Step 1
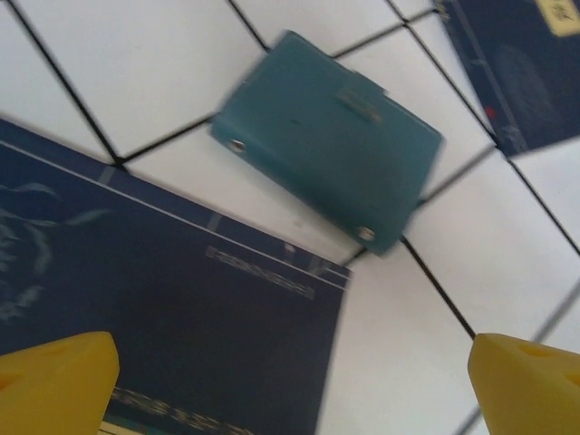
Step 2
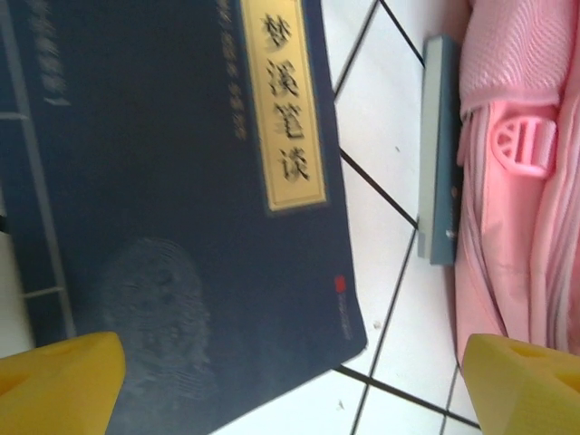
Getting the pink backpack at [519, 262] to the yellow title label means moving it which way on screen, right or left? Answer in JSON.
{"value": "left"}
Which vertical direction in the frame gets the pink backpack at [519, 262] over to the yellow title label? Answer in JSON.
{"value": "up"}
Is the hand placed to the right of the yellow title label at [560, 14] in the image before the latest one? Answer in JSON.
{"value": false}
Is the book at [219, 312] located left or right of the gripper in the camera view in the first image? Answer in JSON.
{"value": "left"}
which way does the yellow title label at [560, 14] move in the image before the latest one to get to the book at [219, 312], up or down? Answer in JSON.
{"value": "down"}
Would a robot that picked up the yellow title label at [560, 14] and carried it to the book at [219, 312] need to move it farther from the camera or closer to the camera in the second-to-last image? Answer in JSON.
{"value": "closer"}
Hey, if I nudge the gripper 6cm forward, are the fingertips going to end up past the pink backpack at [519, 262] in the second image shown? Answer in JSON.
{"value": false}
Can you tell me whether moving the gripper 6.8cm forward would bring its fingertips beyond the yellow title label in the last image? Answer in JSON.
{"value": false}
